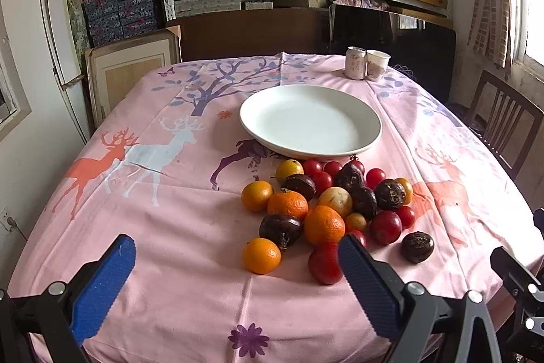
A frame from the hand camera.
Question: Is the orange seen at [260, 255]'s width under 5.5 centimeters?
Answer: Yes

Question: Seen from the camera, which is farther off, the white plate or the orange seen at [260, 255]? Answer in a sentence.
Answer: In terms of distance to the camera, between the white plate and the orange seen at [260, 255] the larger belongs to the white plate.

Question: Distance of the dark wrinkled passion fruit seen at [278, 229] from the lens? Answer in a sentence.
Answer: The dark wrinkled passion fruit seen at [278, 229] sits 24.0 centimeters from the camera.

